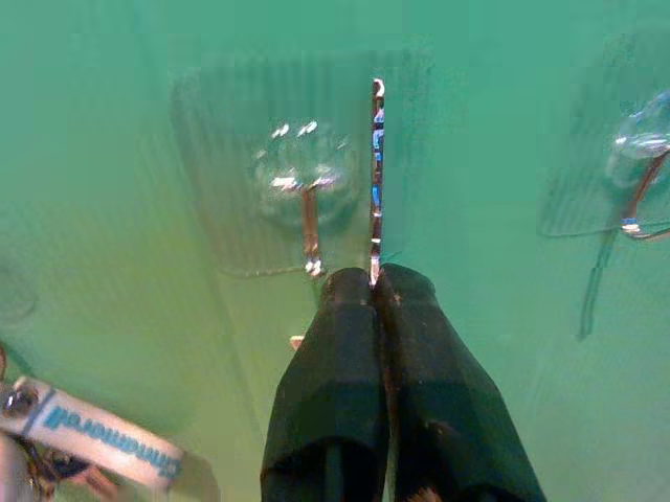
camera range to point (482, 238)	12.3 centimetres.
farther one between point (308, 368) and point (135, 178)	Point (135, 178).
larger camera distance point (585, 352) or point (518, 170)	Point (585, 352).
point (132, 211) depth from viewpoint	10.1 centimetres.
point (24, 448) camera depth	12.5 centimetres.
